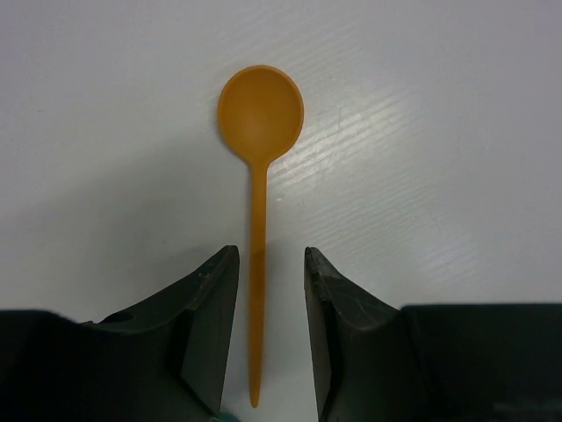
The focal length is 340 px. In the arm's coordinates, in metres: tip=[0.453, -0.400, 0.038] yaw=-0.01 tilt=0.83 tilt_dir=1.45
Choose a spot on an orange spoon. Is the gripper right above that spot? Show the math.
Orange spoon: pixel (261, 109)
Spot straight below the gripper: (266, 246)
Gap right in the image: about -0.003 m
Gap up in the image: about 0.065 m
Image right, in the arm's axes = (cos(yaw), sin(yaw)) = (cos(-0.01), sin(-0.01)) = (1.000, -0.010)
Image up, in the arm's axes = (-sin(yaw), cos(yaw)) = (0.010, 1.000)
Move = gap right * image right + gap up * image up = -0.003 * (1.000, -0.010) + 0.065 * (0.010, 1.000) = (-0.002, 0.065) m
Goal = tip + move = (0.453, -0.400) + (-0.002, 0.065) = (0.451, -0.335) m
Distance to move = sqrt((-0.002)^2 + 0.065^2) = 0.065 m
Lined up (within 0.02 m)? 0.065 >= 0.02, so no
